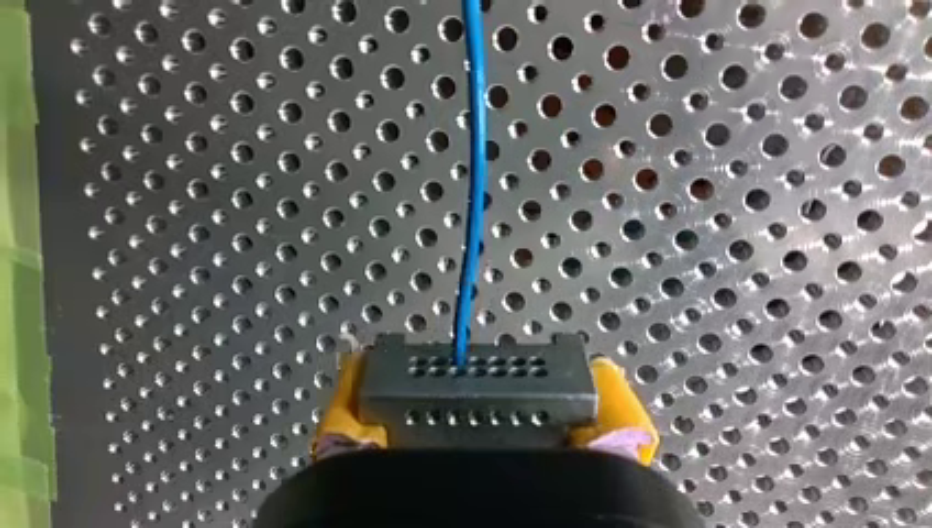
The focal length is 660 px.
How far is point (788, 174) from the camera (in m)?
0.24
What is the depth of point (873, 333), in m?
0.26
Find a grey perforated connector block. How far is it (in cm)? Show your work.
Position in the image: (508, 401)
Edge pixels: (361, 391), (594, 391)
Apparent size = 594 − 361 = 233 px
Real size ≈ 4.1 cm
Distance = focal length × real size ÷ apparent size = 660 × 4.1 ÷ 233 = 11.6 cm
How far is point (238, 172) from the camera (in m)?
0.28
